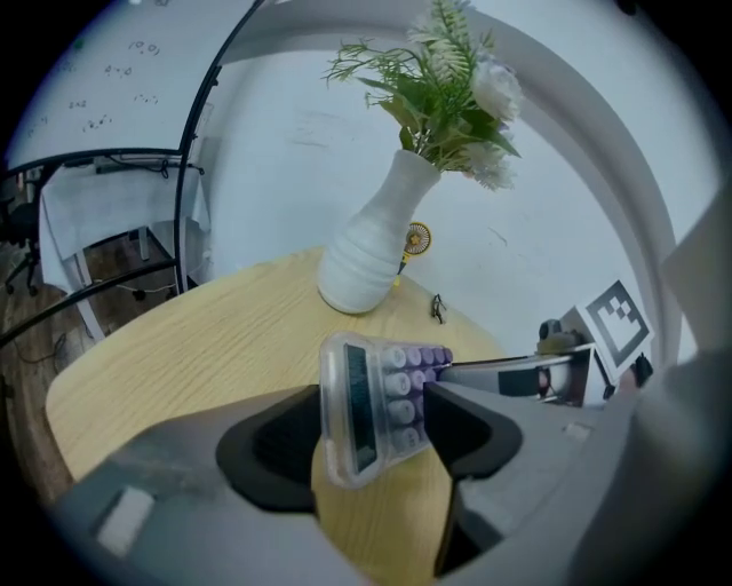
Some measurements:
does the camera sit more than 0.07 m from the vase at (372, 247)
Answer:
Yes
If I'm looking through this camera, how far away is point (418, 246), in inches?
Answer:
Roughly 14.2 in from the viewpoint.
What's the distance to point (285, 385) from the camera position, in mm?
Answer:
Maybe 119 mm.
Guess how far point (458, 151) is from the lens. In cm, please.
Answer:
Point (458, 151) sits about 12.1 cm away.
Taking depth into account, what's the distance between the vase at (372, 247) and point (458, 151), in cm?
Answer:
I get 12.6 cm.
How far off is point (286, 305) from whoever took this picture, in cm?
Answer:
The camera is 18.5 cm from point (286, 305).
